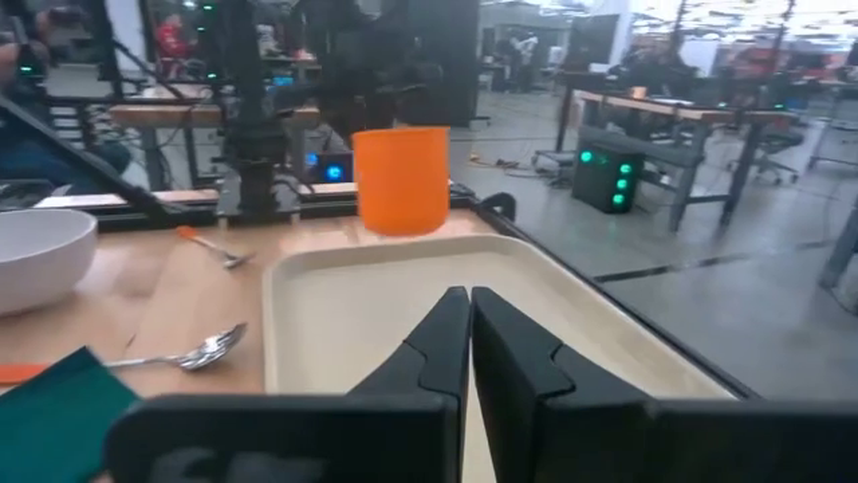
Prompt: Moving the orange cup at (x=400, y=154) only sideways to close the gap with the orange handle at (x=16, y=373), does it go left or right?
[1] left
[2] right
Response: 1

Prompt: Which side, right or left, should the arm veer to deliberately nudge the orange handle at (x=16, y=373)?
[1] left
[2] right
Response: 1

